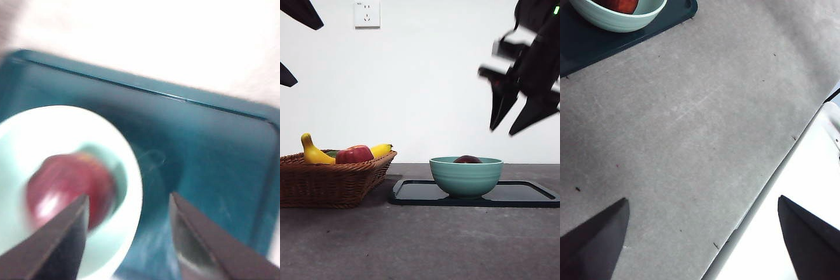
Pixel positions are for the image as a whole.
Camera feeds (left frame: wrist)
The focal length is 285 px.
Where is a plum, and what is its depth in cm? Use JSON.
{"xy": [68, 189], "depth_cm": 17.7}
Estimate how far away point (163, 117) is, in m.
0.231
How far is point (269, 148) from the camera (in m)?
0.208
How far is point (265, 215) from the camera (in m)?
0.200
